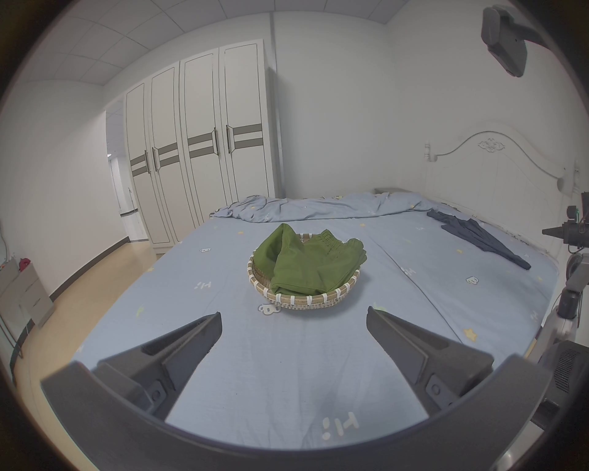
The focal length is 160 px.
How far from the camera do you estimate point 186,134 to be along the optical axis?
3.621 feet

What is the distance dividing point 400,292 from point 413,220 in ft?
2.124

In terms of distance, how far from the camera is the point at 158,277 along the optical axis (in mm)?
444

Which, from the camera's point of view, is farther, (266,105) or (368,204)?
(266,105)

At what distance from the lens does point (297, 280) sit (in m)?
0.272

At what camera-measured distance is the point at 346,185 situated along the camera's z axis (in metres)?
1.871

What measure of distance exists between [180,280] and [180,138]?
1.400 meters

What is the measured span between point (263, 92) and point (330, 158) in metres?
1.027

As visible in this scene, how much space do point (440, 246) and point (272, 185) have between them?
1248 millimetres

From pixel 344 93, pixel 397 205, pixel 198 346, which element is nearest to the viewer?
pixel 198 346

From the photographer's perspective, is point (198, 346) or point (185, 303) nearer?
point (198, 346)

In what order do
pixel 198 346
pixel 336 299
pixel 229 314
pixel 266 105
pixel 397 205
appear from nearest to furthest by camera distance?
pixel 198 346, pixel 336 299, pixel 229 314, pixel 397 205, pixel 266 105

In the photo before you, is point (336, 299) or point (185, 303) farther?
point (185, 303)

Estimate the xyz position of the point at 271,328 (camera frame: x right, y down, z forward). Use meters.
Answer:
(-0.045, 0.186, 0.289)

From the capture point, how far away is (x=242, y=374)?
201 millimetres

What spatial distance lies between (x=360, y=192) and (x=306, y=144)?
2.935ft

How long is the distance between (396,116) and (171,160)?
2600 mm

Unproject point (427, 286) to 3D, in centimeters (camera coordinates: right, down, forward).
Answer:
(35.9, 13.8, 33.8)

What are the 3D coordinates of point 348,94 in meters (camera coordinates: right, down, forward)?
(0.625, -1.643, 1.411)

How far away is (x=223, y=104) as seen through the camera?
3.378 ft

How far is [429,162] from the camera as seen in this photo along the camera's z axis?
1.193 m

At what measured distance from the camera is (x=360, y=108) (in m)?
1.480

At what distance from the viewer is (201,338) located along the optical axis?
6.6 centimetres
